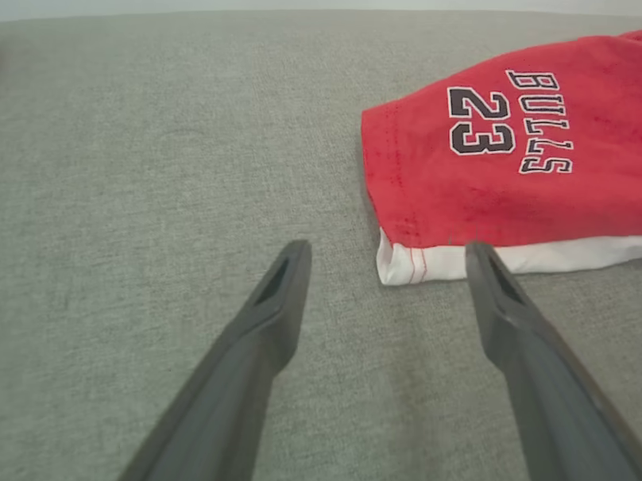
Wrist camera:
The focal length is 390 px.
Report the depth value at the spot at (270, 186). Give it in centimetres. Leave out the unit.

18.5

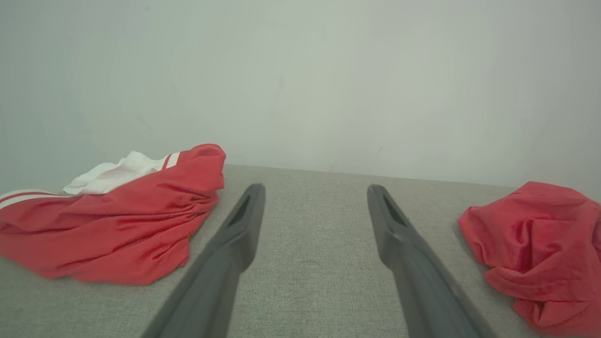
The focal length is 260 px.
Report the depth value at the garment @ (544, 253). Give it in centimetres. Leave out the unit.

22.2

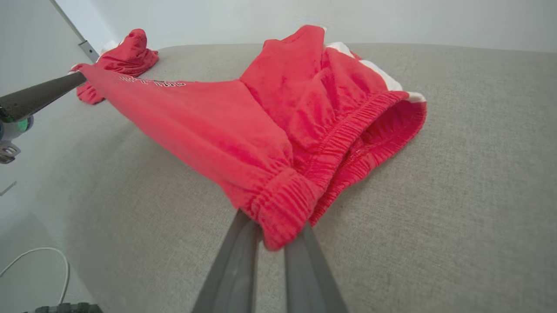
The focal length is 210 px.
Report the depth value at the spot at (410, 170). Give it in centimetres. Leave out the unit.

17.2

